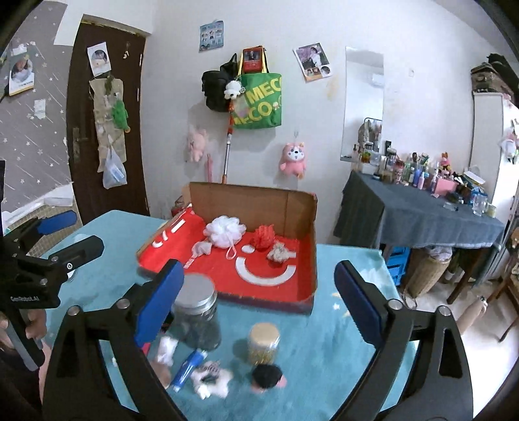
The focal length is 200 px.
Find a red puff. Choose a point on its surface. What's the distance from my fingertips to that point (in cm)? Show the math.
Where the fingertips would meet: pixel (259, 261), depth ≈ 12.9 cm
Red puff: pixel (264, 236), depth ≈ 46.8 cm
Forward = object depth - fingertip depth = 46.8 - 12.9 = 33.9 cm
Right of the fingertips ≈ 1.6 cm
Down from the fingertips ≈ 3.5 cm
Total distance = √(forward² + right² + down²) = √(33.9² + 1.6² + 3.5²) = 34.1 cm
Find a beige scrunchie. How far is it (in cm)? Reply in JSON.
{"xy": [280, 253], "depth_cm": 43.2}
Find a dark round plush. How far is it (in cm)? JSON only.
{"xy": [268, 376], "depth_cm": 18.7}
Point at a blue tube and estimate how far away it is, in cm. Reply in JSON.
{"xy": [190, 369], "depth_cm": 19.3}
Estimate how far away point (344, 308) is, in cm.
32.1
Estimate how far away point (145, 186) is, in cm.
178.4
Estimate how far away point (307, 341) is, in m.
0.262
